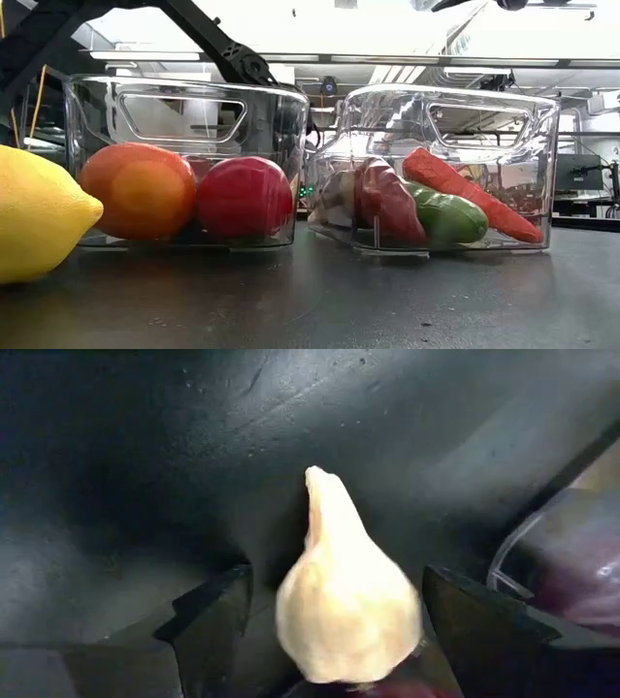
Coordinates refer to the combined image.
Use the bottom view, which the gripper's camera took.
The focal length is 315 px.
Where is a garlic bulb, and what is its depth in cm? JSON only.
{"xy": [348, 600], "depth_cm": 9.2}
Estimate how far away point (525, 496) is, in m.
0.137
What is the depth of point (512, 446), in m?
0.122
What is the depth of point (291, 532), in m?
0.105
